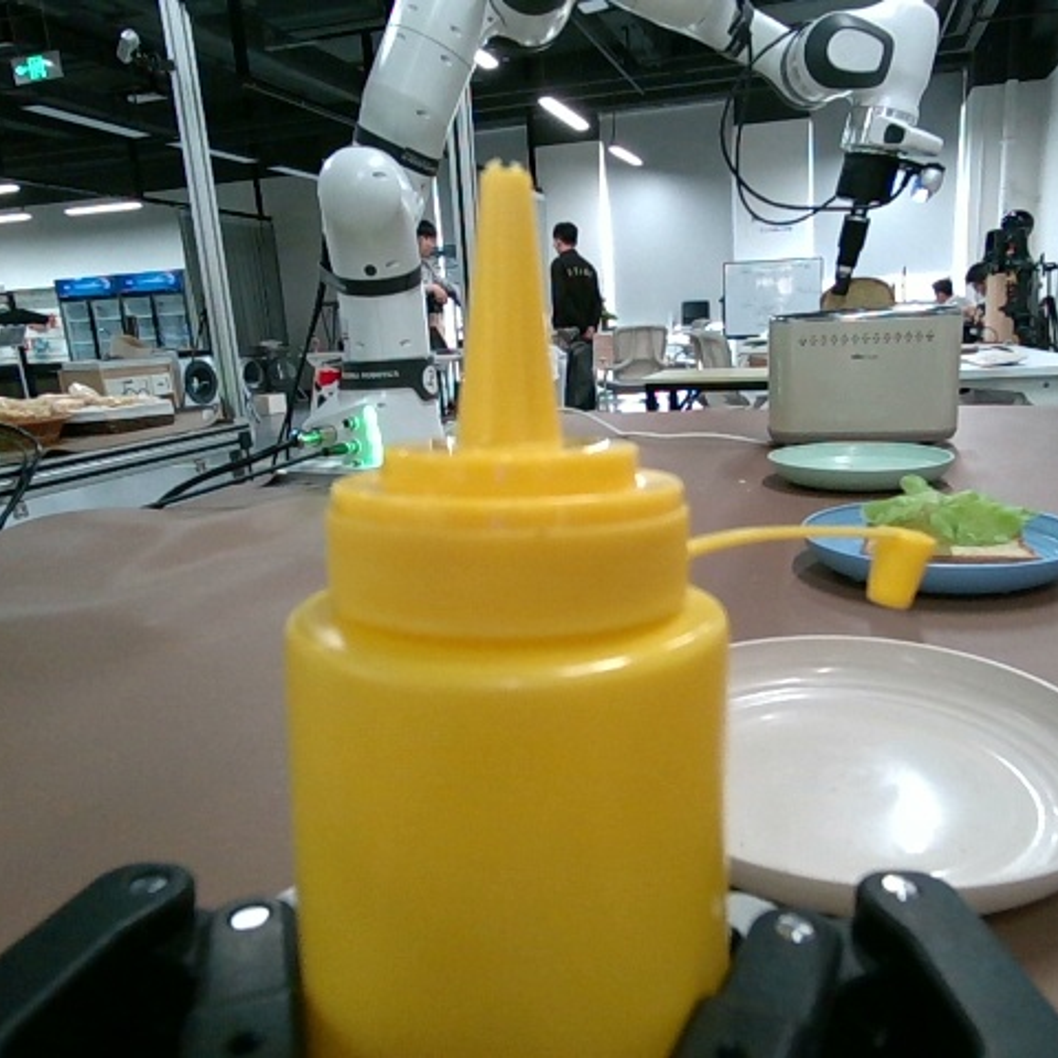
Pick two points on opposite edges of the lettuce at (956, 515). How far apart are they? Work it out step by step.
Real size ≈ 9.4 cm
Opposite edges: (887, 498), (1022, 532)
Size in the image = √((1022 − 887)² + (532 − 498)²) = 139 px
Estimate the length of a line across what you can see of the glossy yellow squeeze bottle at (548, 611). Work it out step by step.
Real size ≈ 4.7 cm
Opposite edges: (296, 611), (721, 611)
Size in the image = 721 − 296 = 425 px
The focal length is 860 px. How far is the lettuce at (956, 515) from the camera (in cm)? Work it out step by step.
Distance = focal length × real size / size in the image = 860 × 9.4 / 139 = 58.2 cm
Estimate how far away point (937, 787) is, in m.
0.33
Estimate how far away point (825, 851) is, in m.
0.29
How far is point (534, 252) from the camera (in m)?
0.09
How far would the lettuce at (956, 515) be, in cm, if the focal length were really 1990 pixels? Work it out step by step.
Distance = focal length × real size / size in the image = 1990 × 9.4 / 139 = 134.6 cm
